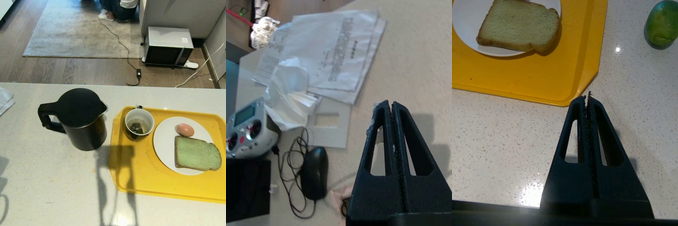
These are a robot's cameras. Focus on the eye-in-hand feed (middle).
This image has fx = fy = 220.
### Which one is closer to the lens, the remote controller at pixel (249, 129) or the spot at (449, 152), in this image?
spot at (449, 152)

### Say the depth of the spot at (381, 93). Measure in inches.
18.2

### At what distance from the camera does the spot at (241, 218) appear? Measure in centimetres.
53.4

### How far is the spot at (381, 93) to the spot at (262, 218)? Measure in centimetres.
45.7

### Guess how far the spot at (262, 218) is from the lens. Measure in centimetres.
59.3

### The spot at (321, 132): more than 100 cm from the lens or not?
no

